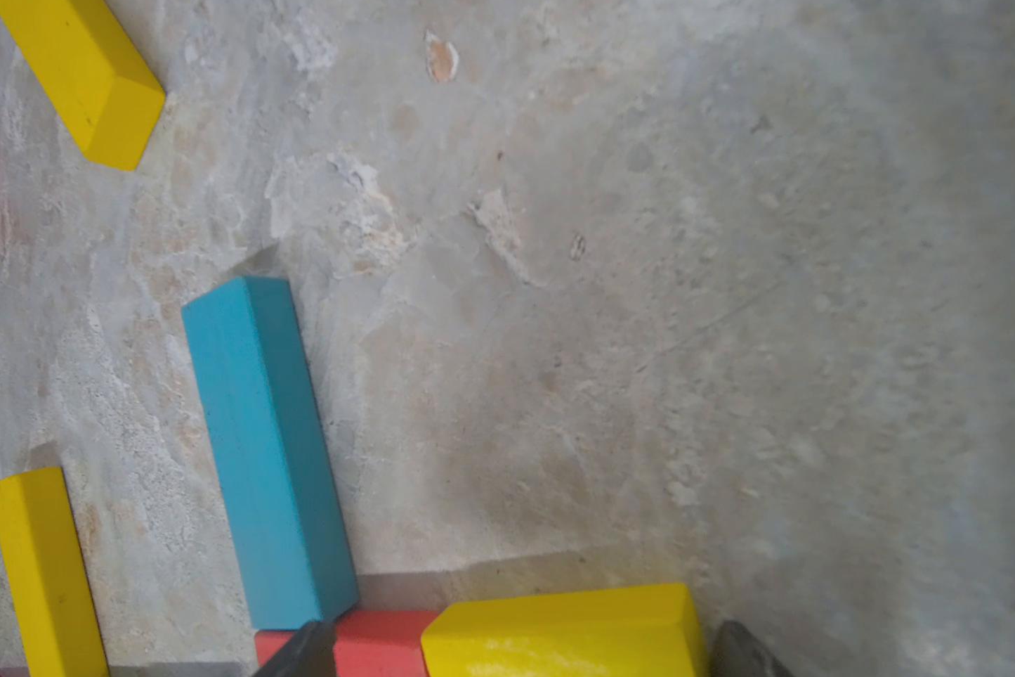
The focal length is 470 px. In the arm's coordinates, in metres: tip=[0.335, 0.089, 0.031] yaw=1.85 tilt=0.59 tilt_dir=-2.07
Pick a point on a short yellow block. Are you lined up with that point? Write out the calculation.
Short yellow block: at (572, 671)
Spot straight below the gripper: (528, 633)
Offset right in the image ≈ 0.009 m
Offset up in the image ≈ -0.005 m
Image right, in the arm's axes = (cos(yaw), sin(yaw)) = (cos(1.85), sin(1.85)) = (-0.276, 0.961)
Image up, in the arm's axes = (-sin(yaw), cos(yaw)) = (-0.961, -0.276)
Move = offset right × image right + offset up × image up = 0.009 × (-0.276, 0.961) + (-0.005) × (-0.961, -0.276) = (0.002, 0.010) m
New position = tip + move = (0.335, 0.089) + (0.002, 0.010) = (0.337, 0.099) m
Length of the move = √(0.002² + 0.010²) = 0.010 m
Lined up (within 0.02 m)? 0.010 < 0.02, so yes
